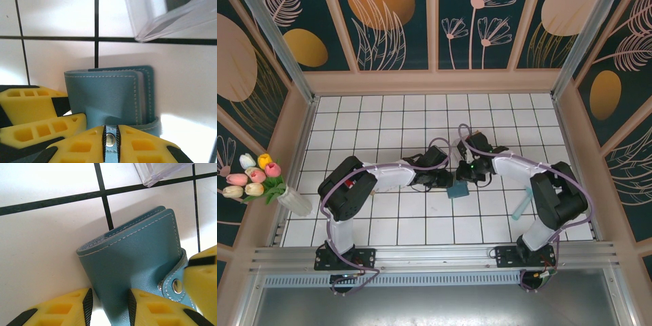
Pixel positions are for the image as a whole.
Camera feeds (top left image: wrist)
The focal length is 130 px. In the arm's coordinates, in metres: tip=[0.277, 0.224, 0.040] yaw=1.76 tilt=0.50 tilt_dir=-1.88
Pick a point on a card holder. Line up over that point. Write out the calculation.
Card holder: pixel (108, 98)
Where the gripper would land: (119, 122)
Offset right in the image ~ -0.009 m
Offset up in the image ~ 0.019 m
Image right, in the arm's axes = (cos(yaw), sin(yaw)) = (cos(1.76), sin(1.76)) = (-0.188, 0.982)
Image up, in the arm's axes = (-sin(yaw), cos(yaw)) = (-0.982, -0.188)
Move = offset right * image right + offset up * image up = -0.009 * (-0.188, 0.982) + 0.019 * (-0.982, -0.188) = (-0.017, -0.012) m
Target = tip + move = (0.277, 0.224) + (-0.017, -0.012) = (0.260, 0.212) m
Distance to move = sqrt((-0.017)**2 + (-0.012)**2) = 0.021 m
Lined up before moving (within 0.02 m)? 0.021 >= 0.02, so no
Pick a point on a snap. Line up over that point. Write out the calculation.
Snap: pixel (110, 139)
Where the gripper would land: (119, 122)
Offset right in the image ~ -0.005 m
Offset up in the image ~ -0.014 m
Image right, in the arm's axes = (cos(yaw), sin(yaw)) = (cos(1.76), sin(1.76)) = (-0.188, 0.982)
Image up, in the arm's axes = (-sin(yaw), cos(yaw)) = (-0.982, -0.188)
Move = offset right * image right + offset up * image up = -0.005 * (-0.188, 0.982) + (-0.014) * (-0.982, -0.188) = (0.015, -0.002) m
Target = tip + move = (0.277, 0.224) + (0.015, -0.002) = (0.292, 0.222) m
Distance to move = sqrt(0.015**2 + (-0.002)**2) = 0.015 m
Lined up before moving (within 0.02 m)? 0.015 < 0.02, so yes
